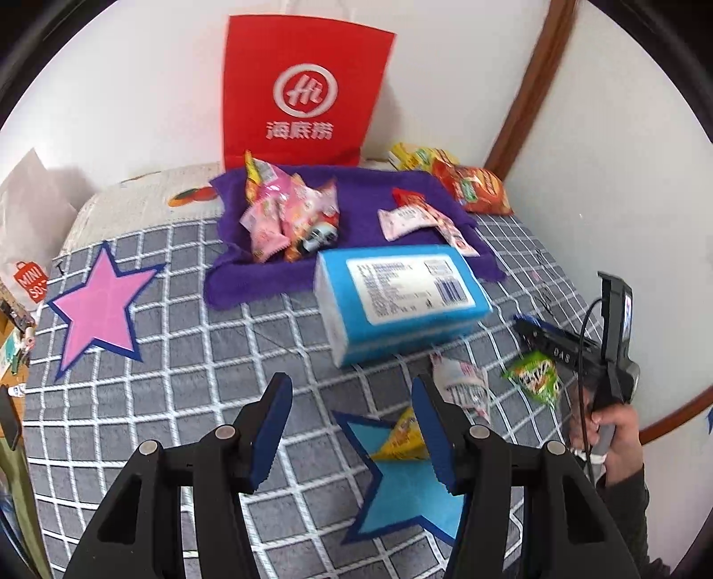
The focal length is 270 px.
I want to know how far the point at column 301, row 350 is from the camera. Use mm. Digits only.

242

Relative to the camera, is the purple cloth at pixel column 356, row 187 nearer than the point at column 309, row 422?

no

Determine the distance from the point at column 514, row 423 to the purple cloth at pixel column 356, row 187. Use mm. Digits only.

395

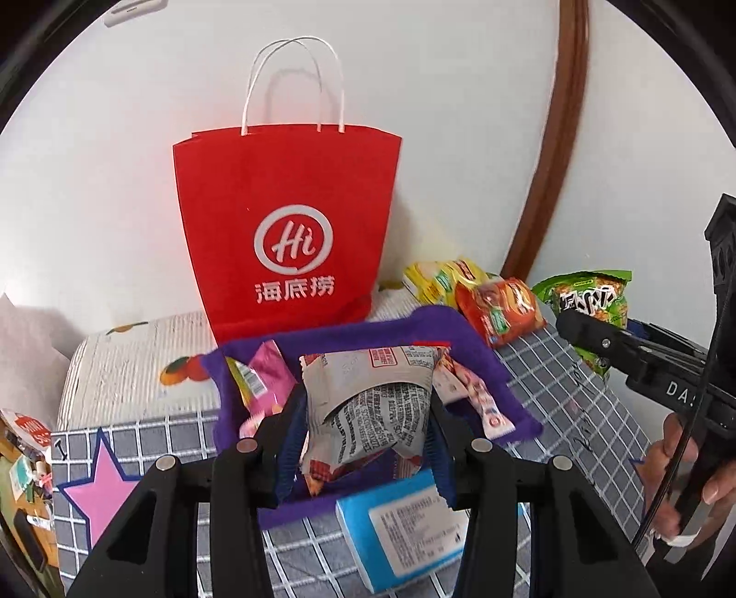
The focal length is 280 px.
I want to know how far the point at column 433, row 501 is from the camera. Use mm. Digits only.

196

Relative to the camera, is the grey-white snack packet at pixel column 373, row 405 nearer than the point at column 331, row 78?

yes

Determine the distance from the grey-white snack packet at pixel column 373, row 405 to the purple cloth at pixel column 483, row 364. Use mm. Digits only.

304

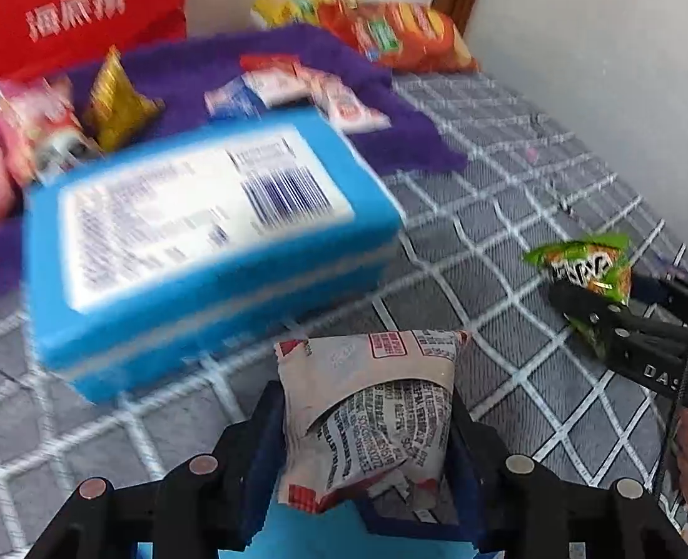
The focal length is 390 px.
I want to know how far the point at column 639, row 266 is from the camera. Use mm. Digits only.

267

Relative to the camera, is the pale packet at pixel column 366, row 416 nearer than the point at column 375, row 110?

yes

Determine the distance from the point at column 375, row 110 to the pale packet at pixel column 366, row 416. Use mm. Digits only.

235

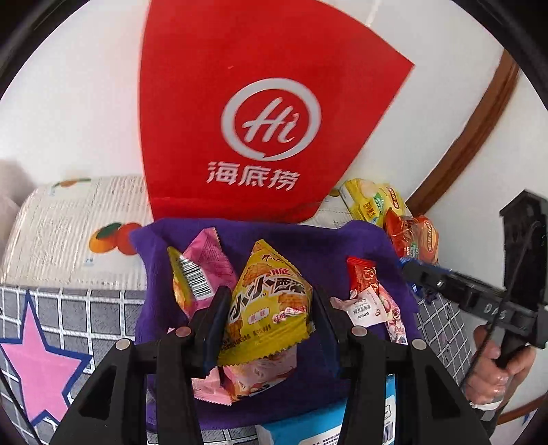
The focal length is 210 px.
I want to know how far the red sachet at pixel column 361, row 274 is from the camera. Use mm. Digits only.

275

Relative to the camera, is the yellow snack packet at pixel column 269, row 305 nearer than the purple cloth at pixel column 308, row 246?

yes

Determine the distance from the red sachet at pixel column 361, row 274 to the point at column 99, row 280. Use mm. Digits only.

337

